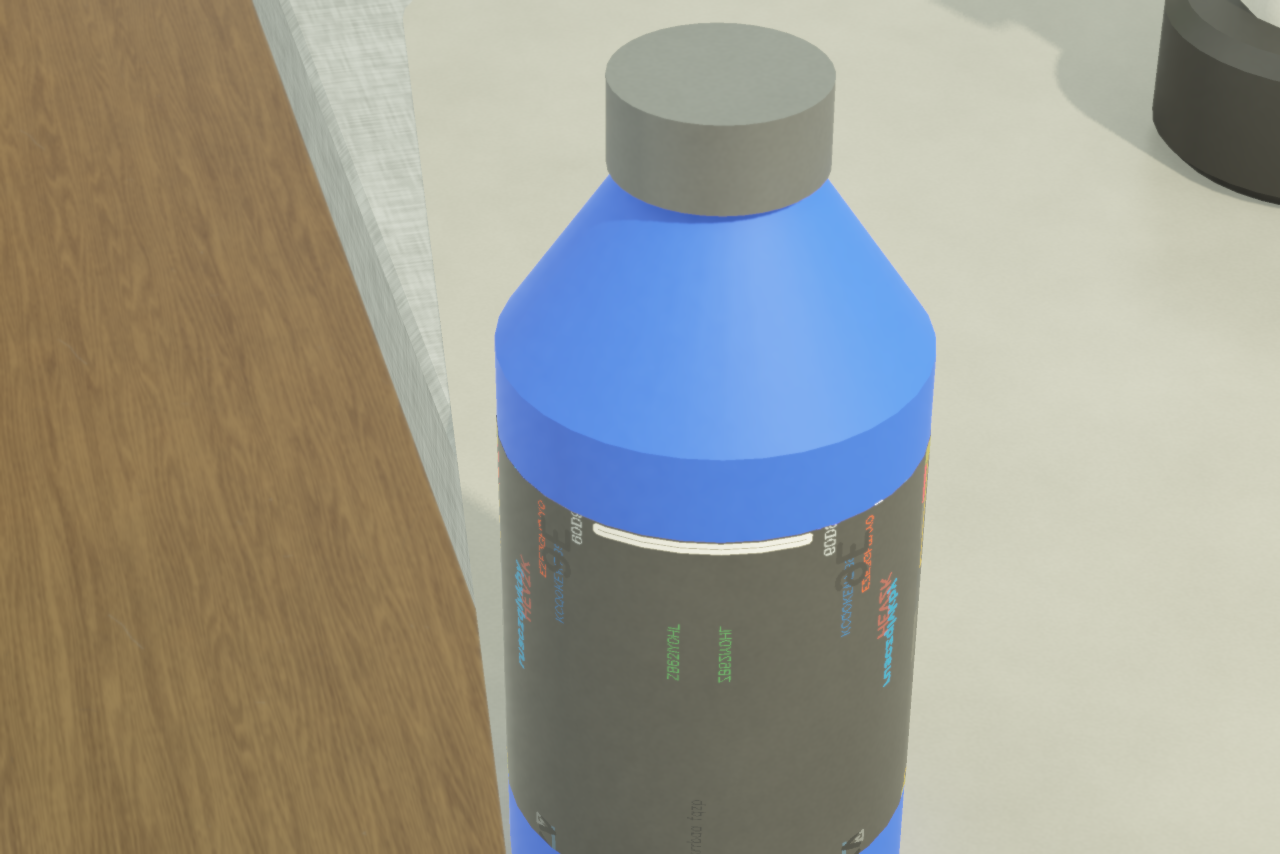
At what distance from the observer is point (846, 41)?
2.180ft

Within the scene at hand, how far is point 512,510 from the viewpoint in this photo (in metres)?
0.379

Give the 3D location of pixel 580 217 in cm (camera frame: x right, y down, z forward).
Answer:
(-0.8, -2.8, 36.8)

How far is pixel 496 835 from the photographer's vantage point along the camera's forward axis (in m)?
1.793

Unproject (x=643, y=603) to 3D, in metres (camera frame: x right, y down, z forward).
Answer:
(0.000, 0.024, 0.366)

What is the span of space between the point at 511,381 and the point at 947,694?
12.4cm

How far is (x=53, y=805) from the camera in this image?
1.816 m

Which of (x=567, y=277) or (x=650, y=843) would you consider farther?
(x=650, y=843)

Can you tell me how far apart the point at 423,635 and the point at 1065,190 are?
55.30 inches

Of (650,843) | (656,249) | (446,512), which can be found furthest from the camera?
(446,512)

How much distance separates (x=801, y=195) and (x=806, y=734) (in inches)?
3.08

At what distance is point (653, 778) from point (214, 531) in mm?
1723

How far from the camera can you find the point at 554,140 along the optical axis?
2.038 feet

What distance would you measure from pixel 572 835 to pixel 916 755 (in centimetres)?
7.2

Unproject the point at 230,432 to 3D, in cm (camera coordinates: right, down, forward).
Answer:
(-32.8, 0.4, 218.8)

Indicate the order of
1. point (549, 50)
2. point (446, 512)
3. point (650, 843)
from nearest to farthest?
point (650, 843)
point (446, 512)
point (549, 50)

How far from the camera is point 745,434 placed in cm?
35.2

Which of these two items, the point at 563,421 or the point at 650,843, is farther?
the point at 650,843

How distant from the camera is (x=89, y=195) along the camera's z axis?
251.3 centimetres

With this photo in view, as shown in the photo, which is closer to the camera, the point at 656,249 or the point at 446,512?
the point at 656,249

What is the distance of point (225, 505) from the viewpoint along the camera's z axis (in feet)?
6.902

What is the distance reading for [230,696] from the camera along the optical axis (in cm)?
191.1
